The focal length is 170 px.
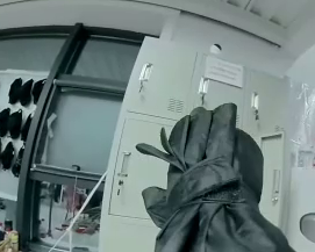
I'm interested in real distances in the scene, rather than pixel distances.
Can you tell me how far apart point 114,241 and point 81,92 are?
1432 mm

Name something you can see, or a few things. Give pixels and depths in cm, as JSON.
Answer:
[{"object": "fabric", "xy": [214, 237], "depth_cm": 6.8}]

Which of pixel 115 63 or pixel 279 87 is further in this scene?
pixel 115 63

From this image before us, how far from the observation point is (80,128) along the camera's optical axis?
161.7 centimetres

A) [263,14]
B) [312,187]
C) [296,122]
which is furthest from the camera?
[263,14]

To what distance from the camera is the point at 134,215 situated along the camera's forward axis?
2.236 feet

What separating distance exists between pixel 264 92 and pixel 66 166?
5.276ft

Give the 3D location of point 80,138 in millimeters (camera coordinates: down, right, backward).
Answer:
(96, -676, -1586)

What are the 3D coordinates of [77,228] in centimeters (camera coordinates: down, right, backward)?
(88.5, -79.2, -147.2)

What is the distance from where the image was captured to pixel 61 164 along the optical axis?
1519 millimetres

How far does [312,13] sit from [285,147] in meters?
1.504

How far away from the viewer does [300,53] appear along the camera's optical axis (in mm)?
1469

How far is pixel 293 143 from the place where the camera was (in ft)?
2.685

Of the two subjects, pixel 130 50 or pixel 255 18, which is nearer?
pixel 255 18

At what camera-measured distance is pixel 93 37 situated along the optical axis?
6.669ft

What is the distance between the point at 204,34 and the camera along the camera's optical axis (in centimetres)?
157.8

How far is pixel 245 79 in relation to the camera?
0.894m

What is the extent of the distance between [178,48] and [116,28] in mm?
1306
